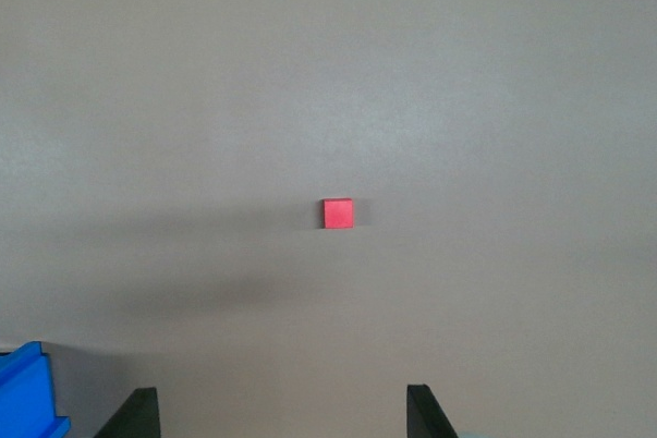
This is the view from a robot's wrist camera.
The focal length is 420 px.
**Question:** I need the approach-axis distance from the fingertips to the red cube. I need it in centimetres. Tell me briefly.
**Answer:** Looks like 36.9 cm.

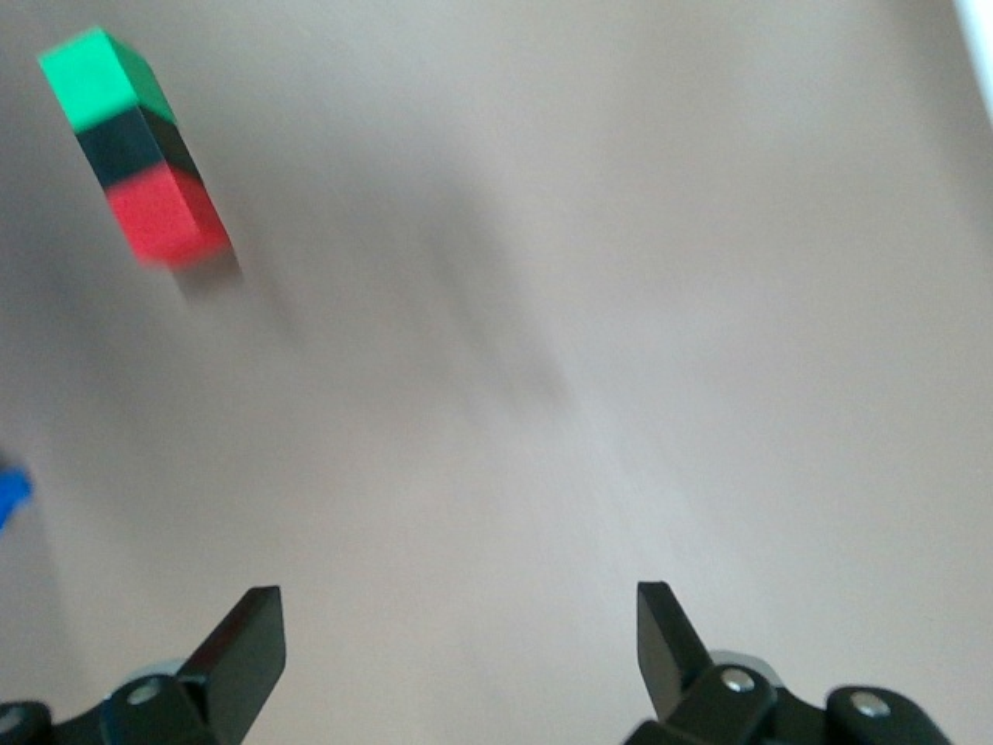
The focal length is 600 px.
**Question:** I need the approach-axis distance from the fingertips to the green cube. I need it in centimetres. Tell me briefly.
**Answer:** Looks like 14.2 cm.

